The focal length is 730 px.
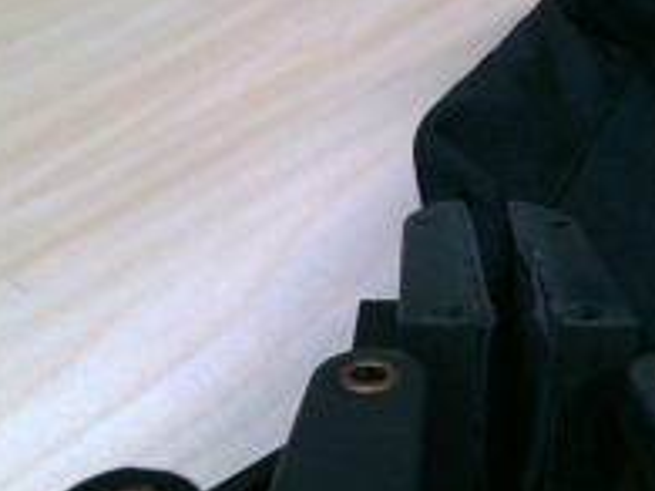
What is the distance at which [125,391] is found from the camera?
0.589ft

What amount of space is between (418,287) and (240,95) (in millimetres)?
152

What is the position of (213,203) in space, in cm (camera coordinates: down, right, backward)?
(-1.2, -3.0, -20.5)

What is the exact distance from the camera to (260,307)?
0.614 feet

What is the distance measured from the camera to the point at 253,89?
0.225m

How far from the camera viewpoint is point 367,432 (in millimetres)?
64

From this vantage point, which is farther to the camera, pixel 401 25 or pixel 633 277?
pixel 401 25

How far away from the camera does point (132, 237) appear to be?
0.660ft

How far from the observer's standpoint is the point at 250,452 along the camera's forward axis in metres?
0.169

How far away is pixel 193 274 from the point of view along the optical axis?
19.4cm

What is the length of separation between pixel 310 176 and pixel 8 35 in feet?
0.377

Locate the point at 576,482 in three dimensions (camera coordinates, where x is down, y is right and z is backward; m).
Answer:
(0.026, 0.027, -0.078)

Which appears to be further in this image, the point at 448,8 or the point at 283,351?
the point at 448,8

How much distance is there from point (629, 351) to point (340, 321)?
113 millimetres

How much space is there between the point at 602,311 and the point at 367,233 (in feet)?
0.397

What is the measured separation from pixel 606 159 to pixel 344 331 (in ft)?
0.250

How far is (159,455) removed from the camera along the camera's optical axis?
171 mm

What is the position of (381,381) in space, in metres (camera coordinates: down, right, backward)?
(0.013, 0.005, -0.072)

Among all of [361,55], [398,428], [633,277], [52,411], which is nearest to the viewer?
[398,428]

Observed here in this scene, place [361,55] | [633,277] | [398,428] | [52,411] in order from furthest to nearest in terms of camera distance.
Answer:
[361,55] > [52,411] > [633,277] > [398,428]

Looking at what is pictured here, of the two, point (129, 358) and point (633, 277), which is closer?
point (633, 277)

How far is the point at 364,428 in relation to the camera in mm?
65
